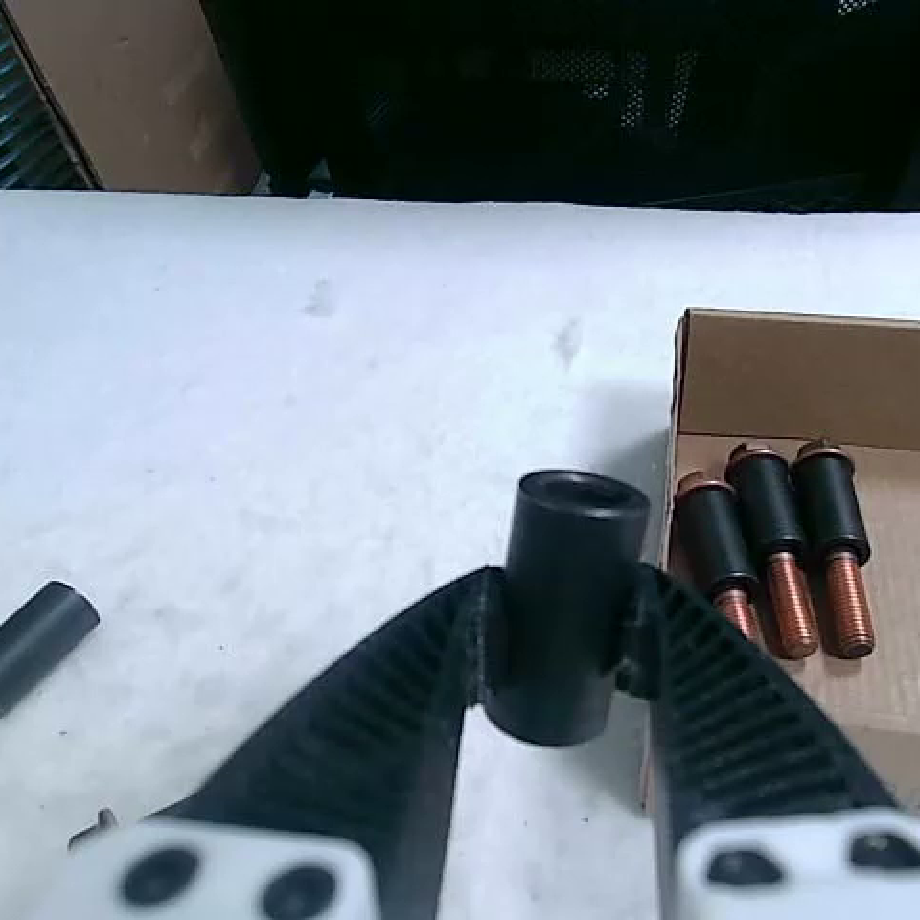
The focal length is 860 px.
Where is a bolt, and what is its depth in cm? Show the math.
Pixel: (823, 470)
Opposite edges: (811, 554), (869, 543)
Span in pixels = √((869 - 811)² + (554 - 543)²) = 59 px
True span ≈ 1.7 cm
Distance from the camera = focal length × true span / span in pixels = 860 × 1.7 / 59 = 24.8 cm
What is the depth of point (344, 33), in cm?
52.4
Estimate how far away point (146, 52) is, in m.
1.13
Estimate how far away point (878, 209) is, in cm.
62.0
